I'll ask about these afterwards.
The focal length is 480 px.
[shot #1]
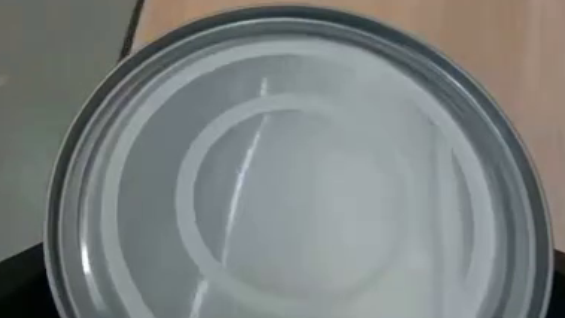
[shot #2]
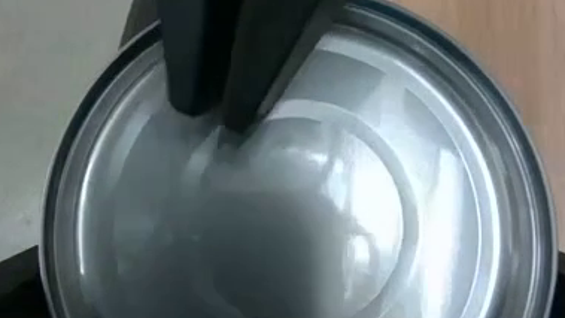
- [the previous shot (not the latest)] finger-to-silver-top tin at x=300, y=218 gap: 28 mm
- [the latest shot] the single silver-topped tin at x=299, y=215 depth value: 81 mm
